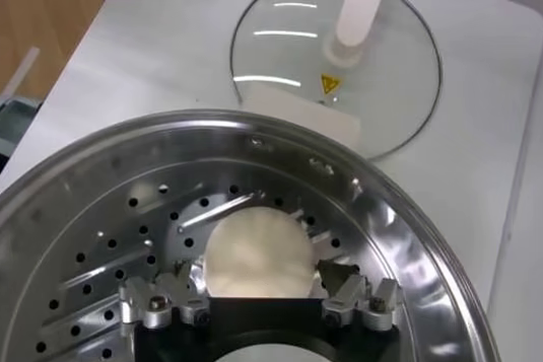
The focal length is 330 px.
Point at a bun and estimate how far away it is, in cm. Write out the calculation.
Position in the image: (255, 257)
Edge pixels: (205, 252), (313, 252)
Apparent size = 313 - 205 = 108 px
Actual size: about 7.3 cm
Distance = focal length * actual size / apparent size = 330 * 7.3 / 108 = 22.3 cm
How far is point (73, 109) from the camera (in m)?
0.43
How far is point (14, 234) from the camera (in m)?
0.20
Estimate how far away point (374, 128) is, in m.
0.42
